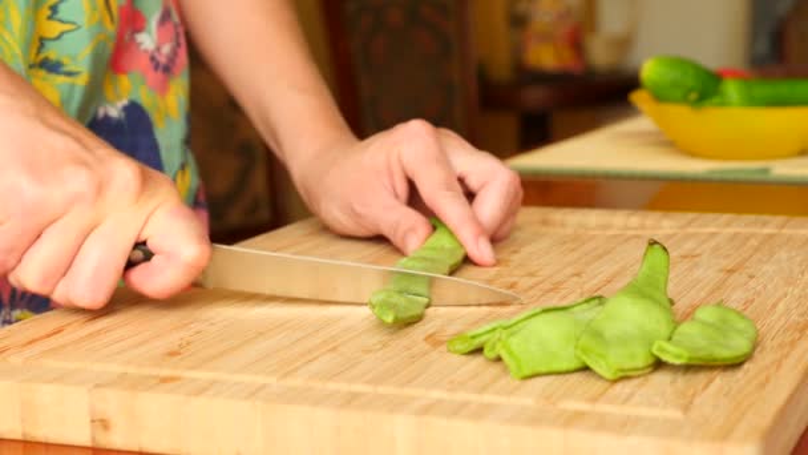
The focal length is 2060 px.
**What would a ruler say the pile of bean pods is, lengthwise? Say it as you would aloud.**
thirteen centimetres

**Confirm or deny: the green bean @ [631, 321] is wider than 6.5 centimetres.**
no

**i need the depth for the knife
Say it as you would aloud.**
one hundred one centimetres

